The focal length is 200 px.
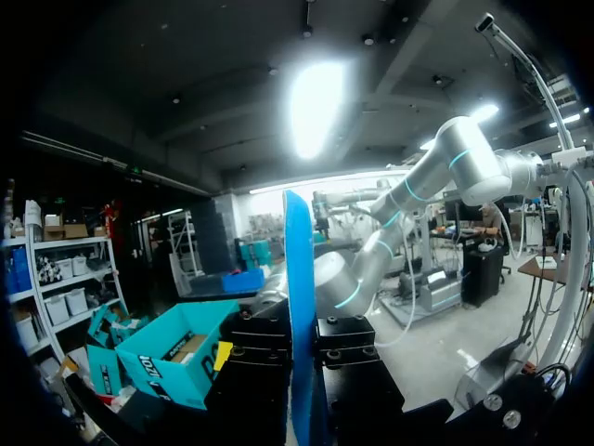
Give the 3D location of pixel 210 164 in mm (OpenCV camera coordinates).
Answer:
(-2635, -1829, 4931)

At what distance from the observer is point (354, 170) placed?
5.510 metres

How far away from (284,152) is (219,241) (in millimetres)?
3916

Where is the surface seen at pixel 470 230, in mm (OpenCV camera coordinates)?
(1808, 18, 1548)

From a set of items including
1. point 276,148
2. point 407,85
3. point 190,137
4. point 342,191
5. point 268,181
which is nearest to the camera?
point 342,191

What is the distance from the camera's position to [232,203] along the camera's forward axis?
6.073 meters

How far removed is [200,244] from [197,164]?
379.8 cm

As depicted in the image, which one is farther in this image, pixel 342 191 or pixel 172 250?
pixel 172 250

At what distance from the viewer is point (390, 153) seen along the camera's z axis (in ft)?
17.727

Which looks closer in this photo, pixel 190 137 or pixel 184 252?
pixel 190 137

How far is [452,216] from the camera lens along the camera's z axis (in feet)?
5.525

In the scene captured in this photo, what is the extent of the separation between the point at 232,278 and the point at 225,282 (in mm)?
64

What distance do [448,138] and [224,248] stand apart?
181.9 cm

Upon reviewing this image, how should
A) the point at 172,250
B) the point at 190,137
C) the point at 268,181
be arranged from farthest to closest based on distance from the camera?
the point at 268,181
the point at 172,250
the point at 190,137

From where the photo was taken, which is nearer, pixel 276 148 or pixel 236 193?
pixel 276 148

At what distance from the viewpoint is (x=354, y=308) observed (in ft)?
1.201

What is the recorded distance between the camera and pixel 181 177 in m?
4.122

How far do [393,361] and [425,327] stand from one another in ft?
1.788

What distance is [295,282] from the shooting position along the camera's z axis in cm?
9.1

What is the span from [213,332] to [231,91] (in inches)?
117.39

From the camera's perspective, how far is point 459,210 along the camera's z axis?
1572 mm

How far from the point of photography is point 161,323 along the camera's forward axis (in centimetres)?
50.7

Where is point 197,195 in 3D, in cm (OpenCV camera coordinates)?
(-336.9, -107.3, 555.6)
